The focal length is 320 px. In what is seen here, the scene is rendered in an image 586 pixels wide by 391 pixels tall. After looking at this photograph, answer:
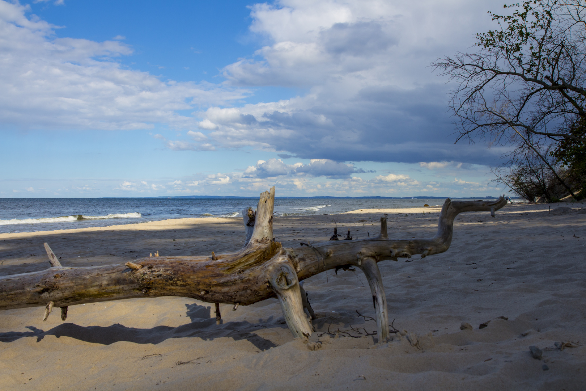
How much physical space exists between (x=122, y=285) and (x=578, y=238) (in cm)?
777

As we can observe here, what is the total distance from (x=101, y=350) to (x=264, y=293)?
1.75 meters

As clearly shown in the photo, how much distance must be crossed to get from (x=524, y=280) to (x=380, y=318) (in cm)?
279

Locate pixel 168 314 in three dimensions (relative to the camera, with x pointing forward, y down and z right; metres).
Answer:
(4.25, 1.56, -1.64)

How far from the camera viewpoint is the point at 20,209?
3691cm

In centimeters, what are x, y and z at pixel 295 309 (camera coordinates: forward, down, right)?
(285, 101, 2)

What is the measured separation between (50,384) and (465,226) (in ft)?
33.7

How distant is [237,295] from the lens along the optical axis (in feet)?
10.1

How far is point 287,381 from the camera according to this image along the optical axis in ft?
6.92

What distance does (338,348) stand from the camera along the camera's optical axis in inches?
101

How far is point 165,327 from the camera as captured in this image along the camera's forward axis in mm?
3854

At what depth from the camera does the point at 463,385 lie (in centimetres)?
192

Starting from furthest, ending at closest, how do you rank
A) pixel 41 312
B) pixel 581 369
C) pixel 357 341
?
pixel 41 312 → pixel 357 341 → pixel 581 369

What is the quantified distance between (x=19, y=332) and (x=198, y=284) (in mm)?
2480

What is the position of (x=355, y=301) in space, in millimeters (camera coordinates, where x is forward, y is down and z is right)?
(4211, 1380, 811)

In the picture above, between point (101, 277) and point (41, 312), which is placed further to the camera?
point (41, 312)

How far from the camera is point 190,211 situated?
34.7m

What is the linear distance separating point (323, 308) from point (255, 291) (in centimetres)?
131

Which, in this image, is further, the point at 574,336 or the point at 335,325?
the point at 335,325

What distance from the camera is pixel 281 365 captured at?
235cm

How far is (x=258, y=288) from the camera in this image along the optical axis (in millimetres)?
3041

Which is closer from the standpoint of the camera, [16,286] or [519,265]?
[16,286]

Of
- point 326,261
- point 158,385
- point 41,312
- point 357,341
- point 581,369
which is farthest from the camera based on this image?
point 41,312
